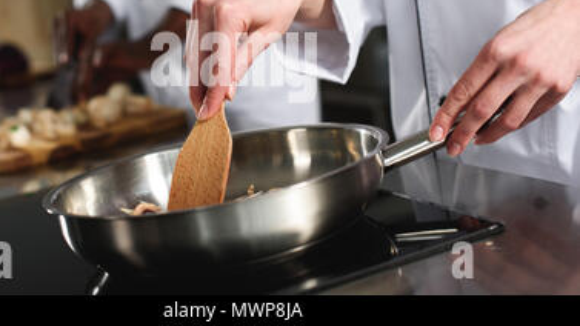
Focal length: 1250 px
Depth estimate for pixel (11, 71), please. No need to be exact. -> ~242 centimeters.
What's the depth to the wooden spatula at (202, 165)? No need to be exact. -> ~106 centimeters.
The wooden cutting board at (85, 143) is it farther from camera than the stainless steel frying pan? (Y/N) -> Y.
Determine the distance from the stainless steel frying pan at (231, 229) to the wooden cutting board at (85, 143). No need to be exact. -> ~75 centimeters.
